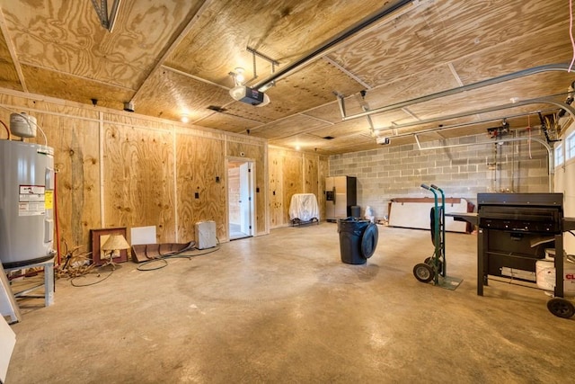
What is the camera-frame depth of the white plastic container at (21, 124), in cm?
249.1
